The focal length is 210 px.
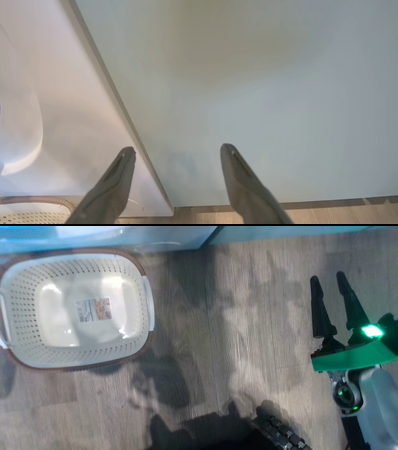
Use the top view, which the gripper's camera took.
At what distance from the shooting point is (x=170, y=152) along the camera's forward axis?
0.284m

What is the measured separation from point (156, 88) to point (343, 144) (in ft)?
0.823

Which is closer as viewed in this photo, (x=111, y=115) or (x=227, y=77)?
(x=227, y=77)

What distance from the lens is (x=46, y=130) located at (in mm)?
251

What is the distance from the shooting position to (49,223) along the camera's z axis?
0.424 meters

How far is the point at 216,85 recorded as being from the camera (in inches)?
8.43

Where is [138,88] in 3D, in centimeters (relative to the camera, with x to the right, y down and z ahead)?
(-6.2, -2.5, 21.3)

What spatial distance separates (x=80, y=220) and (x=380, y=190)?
0.481m

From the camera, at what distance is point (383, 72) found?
21.1 cm

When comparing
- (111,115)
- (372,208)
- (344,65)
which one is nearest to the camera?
(344,65)

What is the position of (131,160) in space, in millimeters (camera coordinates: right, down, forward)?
(-31, 22, 91)

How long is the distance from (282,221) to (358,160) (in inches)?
12.42

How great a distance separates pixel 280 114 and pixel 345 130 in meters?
0.089

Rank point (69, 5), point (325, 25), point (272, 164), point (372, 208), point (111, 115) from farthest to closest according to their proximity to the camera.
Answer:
point (372, 208)
point (272, 164)
point (111, 115)
point (325, 25)
point (69, 5)

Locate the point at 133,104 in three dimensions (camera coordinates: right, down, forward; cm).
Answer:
(-7.3, -0.9, 22.6)

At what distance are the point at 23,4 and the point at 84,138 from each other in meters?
0.164

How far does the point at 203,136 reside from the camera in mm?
264

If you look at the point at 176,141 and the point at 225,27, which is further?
the point at 176,141

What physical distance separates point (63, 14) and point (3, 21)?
5.7 centimetres

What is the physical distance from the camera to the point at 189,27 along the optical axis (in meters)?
0.176

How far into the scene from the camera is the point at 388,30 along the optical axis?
0.184 meters

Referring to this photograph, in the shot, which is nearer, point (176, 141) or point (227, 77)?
point (227, 77)

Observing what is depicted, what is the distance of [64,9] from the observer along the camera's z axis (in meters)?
0.161
